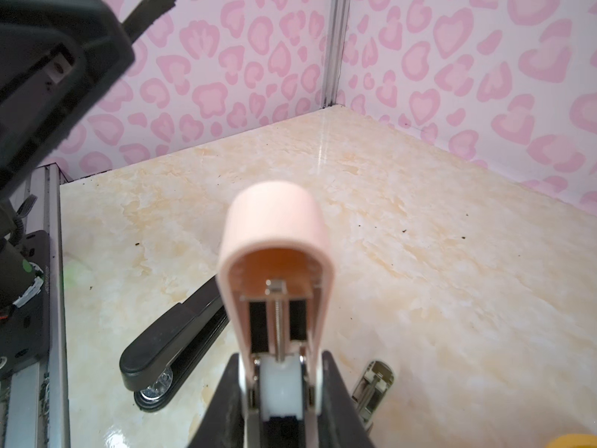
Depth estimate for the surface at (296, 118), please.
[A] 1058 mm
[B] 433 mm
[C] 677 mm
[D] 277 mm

C

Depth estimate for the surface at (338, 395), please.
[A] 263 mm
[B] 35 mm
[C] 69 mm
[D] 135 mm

C

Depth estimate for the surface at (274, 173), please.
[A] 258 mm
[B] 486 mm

B

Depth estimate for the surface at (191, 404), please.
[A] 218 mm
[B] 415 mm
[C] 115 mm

A

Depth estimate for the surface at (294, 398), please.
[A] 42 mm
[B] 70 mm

B

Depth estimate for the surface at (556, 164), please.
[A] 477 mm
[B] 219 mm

A

